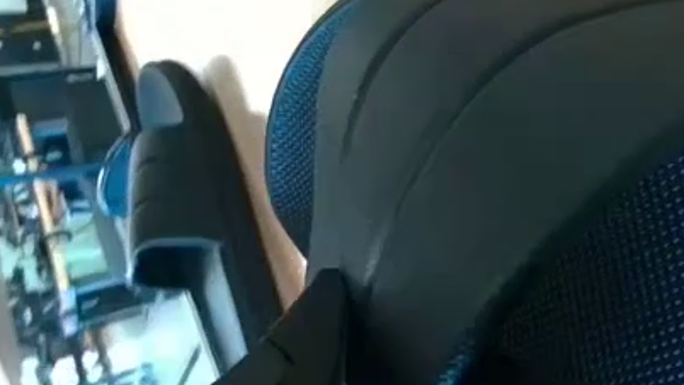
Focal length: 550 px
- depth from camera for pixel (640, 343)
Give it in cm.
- 10.8 cm.
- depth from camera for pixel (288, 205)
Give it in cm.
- 14.3 cm.
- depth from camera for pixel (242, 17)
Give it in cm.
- 27.9 cm.
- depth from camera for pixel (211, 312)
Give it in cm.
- 35.2 cm.
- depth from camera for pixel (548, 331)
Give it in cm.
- 11.3 cm.
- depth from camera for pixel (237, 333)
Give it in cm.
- 30.3 cm.
